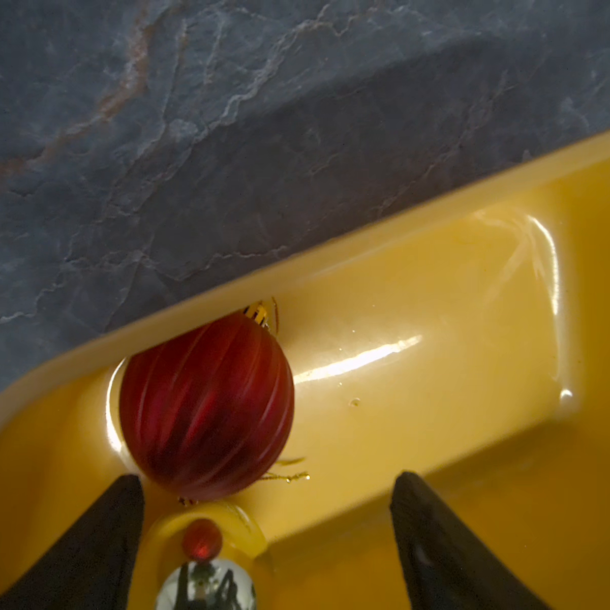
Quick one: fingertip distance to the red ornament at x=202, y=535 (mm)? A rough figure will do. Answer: 50 millimetres
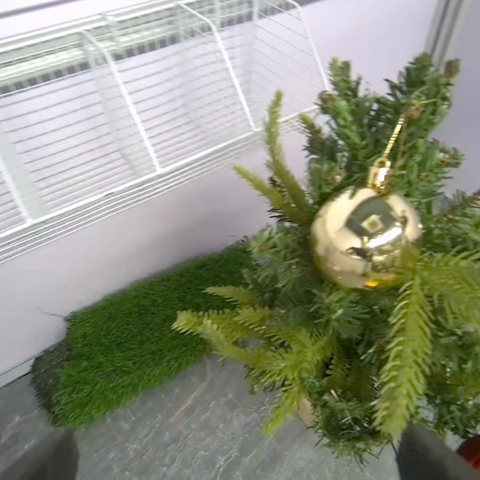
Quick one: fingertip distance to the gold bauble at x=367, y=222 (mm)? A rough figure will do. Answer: 125 millimetres
